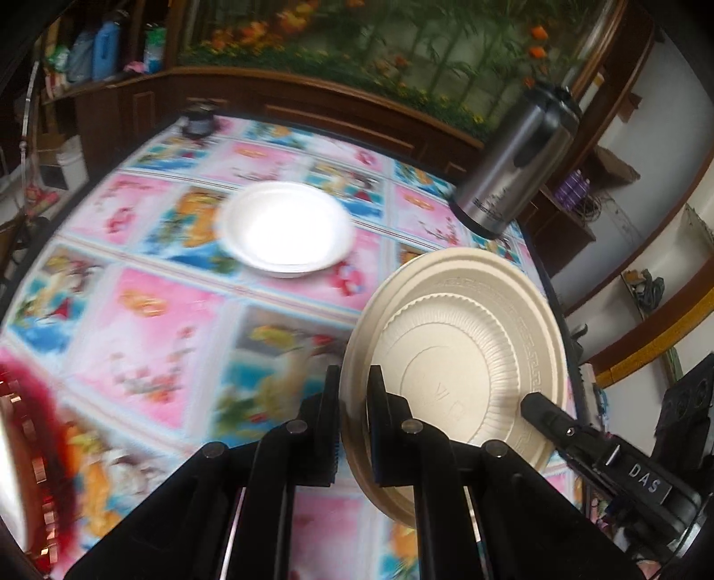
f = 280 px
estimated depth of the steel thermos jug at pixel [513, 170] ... 34 cm.
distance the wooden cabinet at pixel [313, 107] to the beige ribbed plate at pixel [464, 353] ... 115 cm.
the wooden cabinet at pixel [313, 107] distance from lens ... 92 cm.
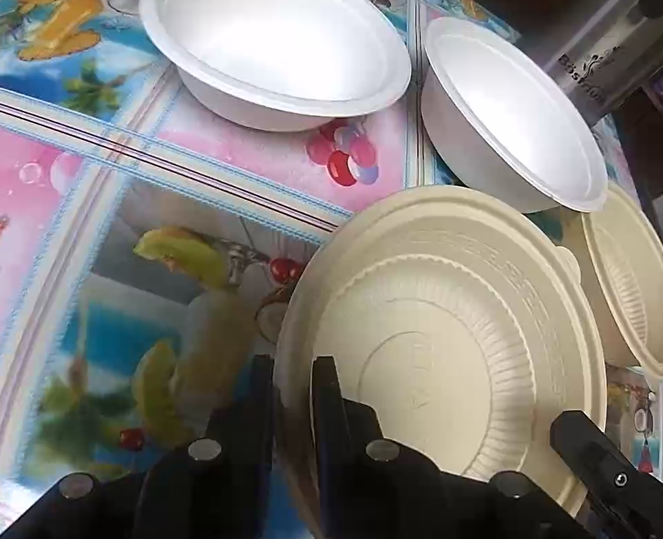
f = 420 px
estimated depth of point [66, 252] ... 13 cm.
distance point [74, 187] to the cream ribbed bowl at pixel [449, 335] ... 17 cm.
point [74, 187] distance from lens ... 14 cm.
